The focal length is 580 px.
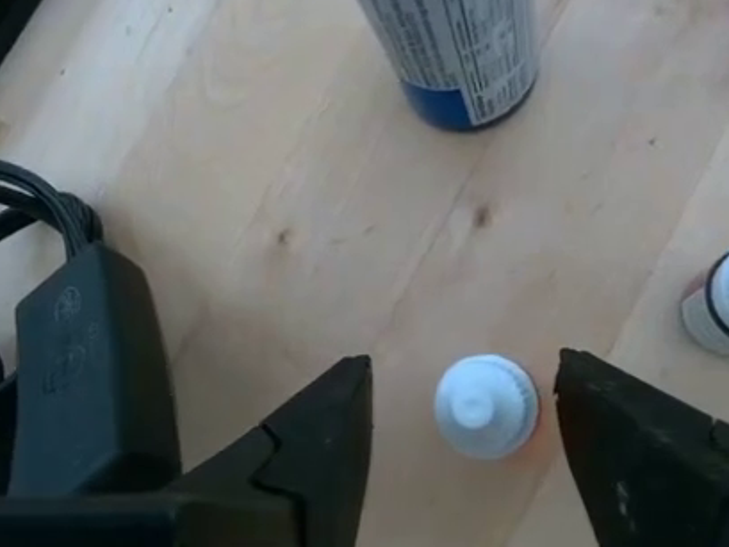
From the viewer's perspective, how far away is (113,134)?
0.17 meters

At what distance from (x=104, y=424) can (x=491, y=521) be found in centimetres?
7.9

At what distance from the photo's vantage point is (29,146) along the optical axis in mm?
183

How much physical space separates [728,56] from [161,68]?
0.497 ft

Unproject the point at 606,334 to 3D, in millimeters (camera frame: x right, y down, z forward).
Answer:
(53, 13, 122)

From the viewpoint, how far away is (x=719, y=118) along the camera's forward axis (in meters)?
0.12

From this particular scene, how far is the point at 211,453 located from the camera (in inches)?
5.69

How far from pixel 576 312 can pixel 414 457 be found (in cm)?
4.8

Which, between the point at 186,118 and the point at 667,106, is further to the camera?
the point at 186,118

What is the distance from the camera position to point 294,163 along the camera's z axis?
0.15m

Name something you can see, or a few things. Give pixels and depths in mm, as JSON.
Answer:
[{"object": "small bottle", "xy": [485, 408], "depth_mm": 89}, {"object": "taller blue bottle", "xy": [442, 20], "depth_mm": 99}]

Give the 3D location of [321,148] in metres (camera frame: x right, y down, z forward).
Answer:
(-0.011, -0.033, 0.152)

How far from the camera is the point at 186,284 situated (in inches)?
6.16

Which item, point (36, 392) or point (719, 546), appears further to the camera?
point (36, 392)

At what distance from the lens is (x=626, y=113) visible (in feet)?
0.43

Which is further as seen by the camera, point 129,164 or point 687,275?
point 129,164

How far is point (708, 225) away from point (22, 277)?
0.18 meters

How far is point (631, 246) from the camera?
0.12 m
